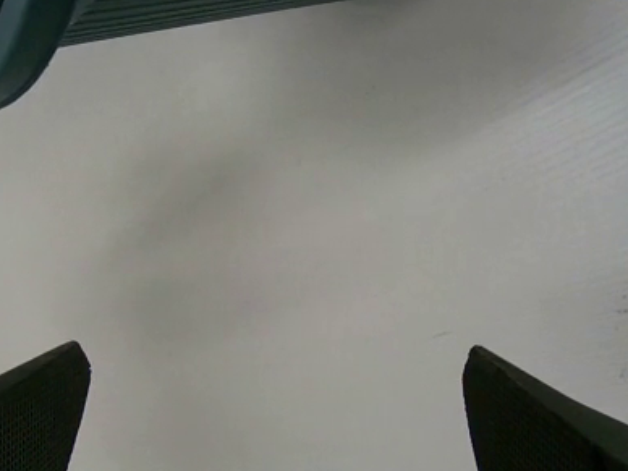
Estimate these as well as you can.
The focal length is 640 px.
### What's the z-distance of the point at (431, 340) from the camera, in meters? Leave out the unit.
0.410

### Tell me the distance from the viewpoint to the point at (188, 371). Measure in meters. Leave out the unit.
0.590

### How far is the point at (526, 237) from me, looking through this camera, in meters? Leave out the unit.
0.352

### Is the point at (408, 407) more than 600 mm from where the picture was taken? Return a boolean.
false

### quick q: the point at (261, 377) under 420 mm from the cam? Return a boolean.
false

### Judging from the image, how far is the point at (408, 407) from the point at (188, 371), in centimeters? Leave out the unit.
24.0

